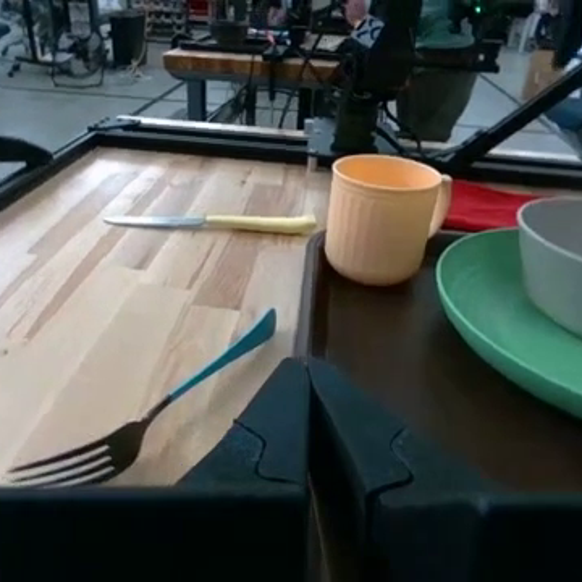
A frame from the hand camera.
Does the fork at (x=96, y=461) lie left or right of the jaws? Left.
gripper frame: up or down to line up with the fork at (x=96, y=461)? Down.
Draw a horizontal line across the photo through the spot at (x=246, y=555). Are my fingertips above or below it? Above.
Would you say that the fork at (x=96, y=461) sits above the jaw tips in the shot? No.
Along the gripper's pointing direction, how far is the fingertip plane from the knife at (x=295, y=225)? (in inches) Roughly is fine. 17 in.
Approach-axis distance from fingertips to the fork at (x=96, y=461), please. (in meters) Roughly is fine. 0.13 m.
